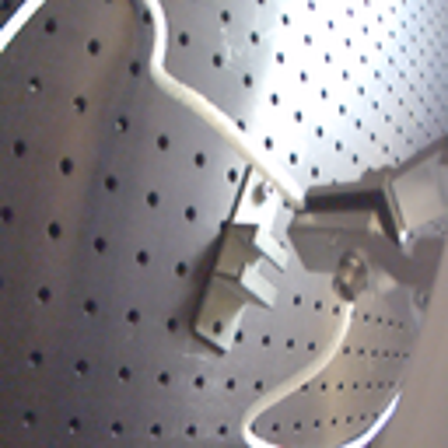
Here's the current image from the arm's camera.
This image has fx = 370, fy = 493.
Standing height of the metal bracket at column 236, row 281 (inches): 1.1
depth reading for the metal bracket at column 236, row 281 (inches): 7.9
